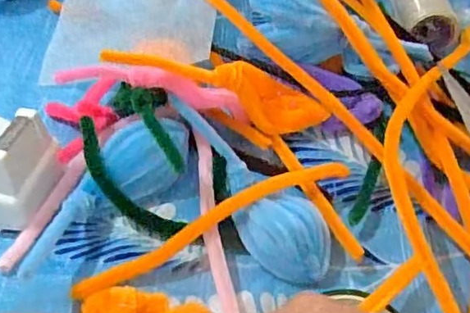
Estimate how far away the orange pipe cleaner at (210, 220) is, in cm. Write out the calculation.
Edges: (72, 289), (337, 162)
Actual size: about 14.1 cm
Size in pixels = sqrt((337 - 72)^2 + (289 - 162)^2) = 294 px
Focal length: about 560 px
Distance = focal length * actual size / size in pixels = 560 * 14.1 / 294 = 26.9 cm
